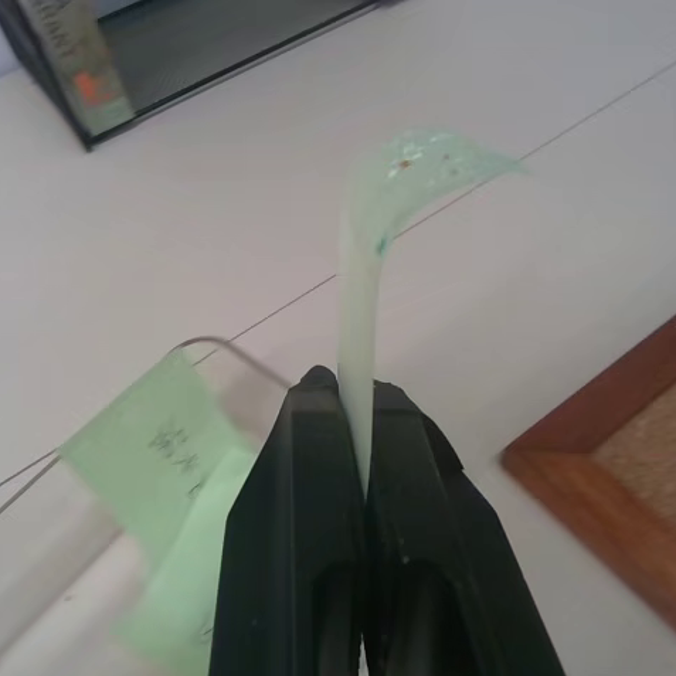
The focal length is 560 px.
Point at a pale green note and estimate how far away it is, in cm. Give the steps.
Location: (146, 454)
Edges: (109, 505), (223, 413)
Apparent span = √((223 − 109)² + (505 − 413)²) = 146 px
Actual span ≈ 4.9 cm
Depth = focal length × actual span / apparent span = 560 × 4.9 / 146 = 18.8 cm
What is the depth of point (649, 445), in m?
0.184
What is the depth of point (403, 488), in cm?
6.5
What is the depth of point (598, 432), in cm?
18.9
